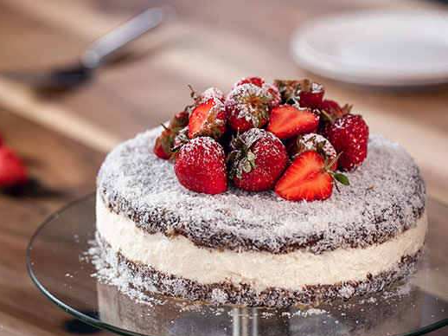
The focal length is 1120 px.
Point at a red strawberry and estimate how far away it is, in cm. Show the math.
Location: (308, 178)
Edge pixels: (274, 187), (342, 175)
Size in pixels = √((342 − 274)² + (187 − 175)²) = 69 px
True size ≈ 4.2 cm
Distance from the camera = focal length × true size / size in pixels = 1120 × 4.2 / 69 = 68.2 cm
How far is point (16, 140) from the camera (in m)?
1.10
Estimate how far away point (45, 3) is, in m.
1.48
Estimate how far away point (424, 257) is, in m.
0.72
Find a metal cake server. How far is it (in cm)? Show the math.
Location: (91, 53)
Edge pixels: (27, 84), (172, 11)
Size in pixels = √((172 − 27)² + (84 − 11)²) = 162 px
True size ≈ 18.5 cm
Distance from the camera = focal length × true size / size in pixels = 1120 × 18.5 / 162 = 127.9 cm
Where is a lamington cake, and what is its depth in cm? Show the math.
Location: (262, 200)
Edge pixels: (96, 200), (423, 200)
Size in pixels = 423 − 96 = 327 px
True size ≈ 19.9 cm
Distance from the camera = focal length × true size / size in pixels = 1120 × 19.9 / 327 = 68.2 cm
